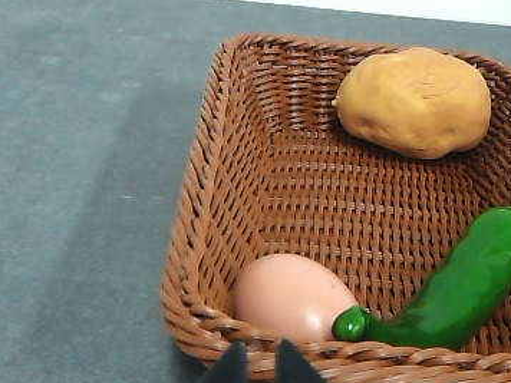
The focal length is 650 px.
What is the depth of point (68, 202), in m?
0.361
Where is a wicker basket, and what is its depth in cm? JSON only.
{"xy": [224, 167], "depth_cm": 30.6}
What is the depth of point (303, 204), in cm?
36.6
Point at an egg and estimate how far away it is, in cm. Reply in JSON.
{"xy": [293, 297], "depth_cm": 24.4}
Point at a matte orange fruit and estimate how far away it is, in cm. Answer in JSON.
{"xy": [412, 101], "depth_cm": 37.9}
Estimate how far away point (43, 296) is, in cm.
29.8
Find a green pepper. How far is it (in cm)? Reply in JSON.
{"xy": [460, 281], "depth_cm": 27.9}
